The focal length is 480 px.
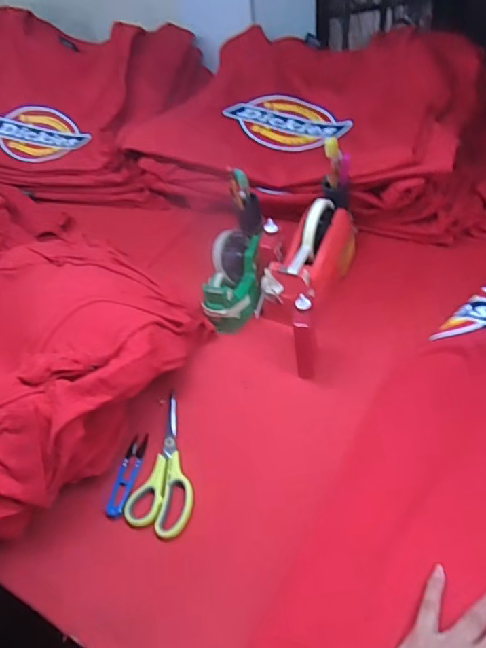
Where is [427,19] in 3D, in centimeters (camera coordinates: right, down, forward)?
(50.9, -84.0, 132.1)

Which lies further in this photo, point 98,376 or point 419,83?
point 419,83

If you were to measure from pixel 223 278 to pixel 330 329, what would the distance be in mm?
173

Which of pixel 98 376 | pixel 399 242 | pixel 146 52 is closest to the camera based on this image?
pixel 98 376

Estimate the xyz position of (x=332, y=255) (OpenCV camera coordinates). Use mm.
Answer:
(128, -98, 681)

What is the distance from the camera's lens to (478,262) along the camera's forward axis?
2.260 feet

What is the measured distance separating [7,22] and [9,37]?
3.5cm

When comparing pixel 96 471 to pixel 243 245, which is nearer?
pixel 96 471

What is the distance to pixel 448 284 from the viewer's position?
0.682 metres

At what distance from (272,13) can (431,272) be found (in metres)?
0.715

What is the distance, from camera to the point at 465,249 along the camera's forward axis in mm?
722

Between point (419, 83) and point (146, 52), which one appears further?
point (146, 52)

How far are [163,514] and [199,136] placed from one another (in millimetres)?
662

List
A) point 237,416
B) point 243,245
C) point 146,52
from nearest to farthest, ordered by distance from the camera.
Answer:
point 237,416 → point 243,245 → point 146,52

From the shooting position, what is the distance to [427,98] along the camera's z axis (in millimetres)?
756

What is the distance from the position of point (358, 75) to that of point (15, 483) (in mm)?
852

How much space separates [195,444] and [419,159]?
0.492m

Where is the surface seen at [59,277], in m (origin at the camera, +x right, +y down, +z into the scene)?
(-0.266, -0.067, 0.693)

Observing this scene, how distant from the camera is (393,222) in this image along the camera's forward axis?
76.6cm

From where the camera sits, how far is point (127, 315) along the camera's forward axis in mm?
608

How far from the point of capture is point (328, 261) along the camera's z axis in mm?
675

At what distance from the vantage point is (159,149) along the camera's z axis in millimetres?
880

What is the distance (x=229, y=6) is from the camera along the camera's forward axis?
1.041m
